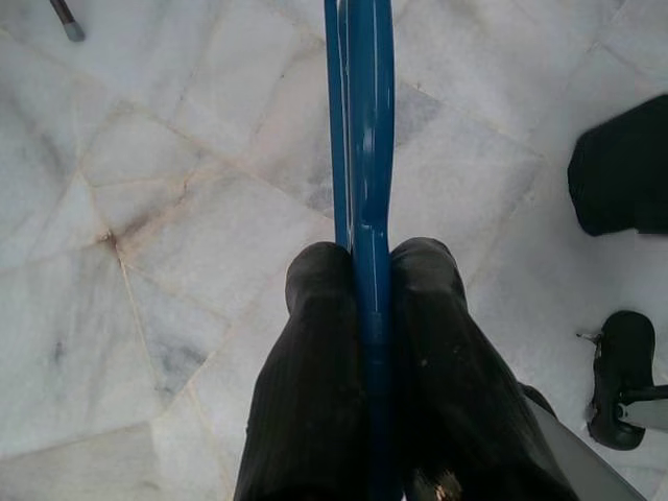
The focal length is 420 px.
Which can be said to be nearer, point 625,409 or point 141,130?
point 625,409

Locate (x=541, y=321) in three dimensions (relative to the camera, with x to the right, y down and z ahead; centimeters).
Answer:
(29.6, 10.0, 59.7)

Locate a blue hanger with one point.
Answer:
(360,124)

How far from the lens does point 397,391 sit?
0.232 ft

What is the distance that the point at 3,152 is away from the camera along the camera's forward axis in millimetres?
717

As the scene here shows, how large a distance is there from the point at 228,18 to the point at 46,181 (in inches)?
16.10

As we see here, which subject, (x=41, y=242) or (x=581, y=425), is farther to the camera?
(x=41, y=242)

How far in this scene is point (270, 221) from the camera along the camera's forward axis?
0.644m

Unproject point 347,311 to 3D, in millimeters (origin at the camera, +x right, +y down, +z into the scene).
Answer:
(2, 10, 70)

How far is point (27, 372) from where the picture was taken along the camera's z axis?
671 mm

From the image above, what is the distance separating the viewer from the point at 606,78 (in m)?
0.605

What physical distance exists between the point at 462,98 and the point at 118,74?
0.562m

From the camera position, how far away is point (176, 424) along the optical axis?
2.086ft

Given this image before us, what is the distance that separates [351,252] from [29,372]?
2.600ft

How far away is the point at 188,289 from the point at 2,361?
1.115 ft

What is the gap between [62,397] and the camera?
660 millimetres

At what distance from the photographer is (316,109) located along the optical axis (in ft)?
2.101
